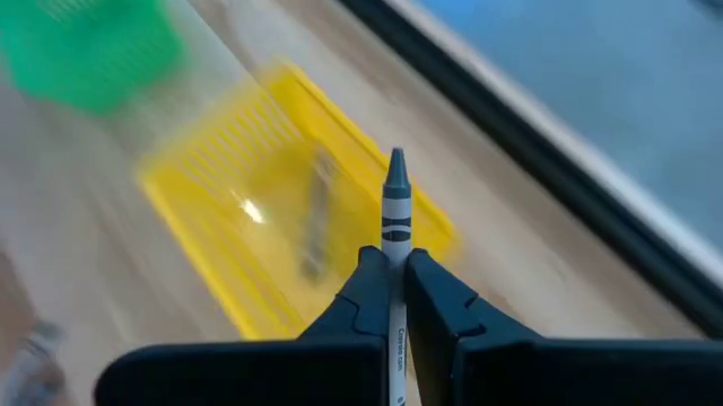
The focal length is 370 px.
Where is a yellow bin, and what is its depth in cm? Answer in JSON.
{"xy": [262, 187], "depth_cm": 26.2}
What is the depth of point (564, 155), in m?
0.234
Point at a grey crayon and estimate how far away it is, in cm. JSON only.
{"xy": [398, 187], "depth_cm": 9.2}
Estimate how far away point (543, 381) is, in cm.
3.6
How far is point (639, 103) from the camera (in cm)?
25.7
